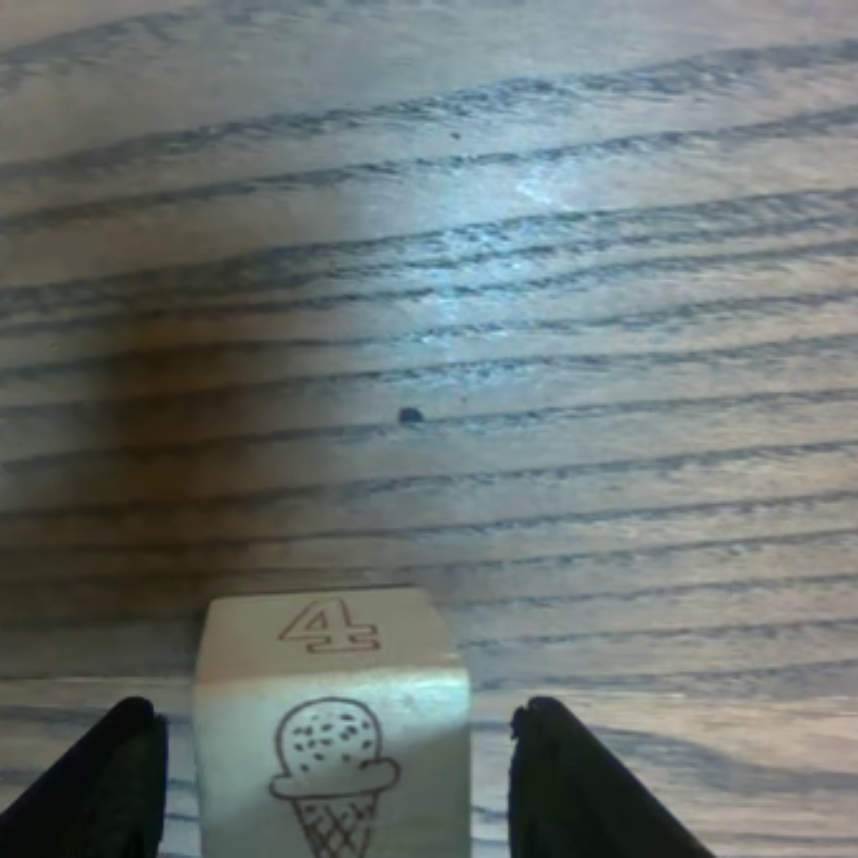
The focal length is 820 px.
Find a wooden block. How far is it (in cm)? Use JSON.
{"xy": [333, 680], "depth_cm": 8.7}
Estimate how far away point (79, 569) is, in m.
0.114
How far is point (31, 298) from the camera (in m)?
0.108
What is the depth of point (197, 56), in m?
0.105
